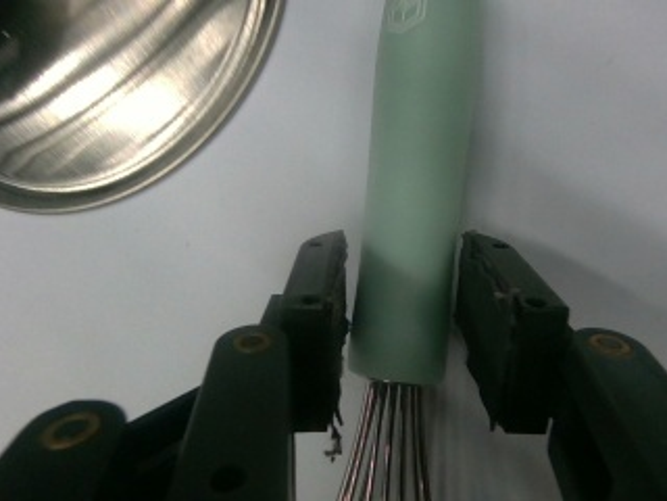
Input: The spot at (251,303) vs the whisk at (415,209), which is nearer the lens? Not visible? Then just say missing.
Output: the whisk at (415,209)
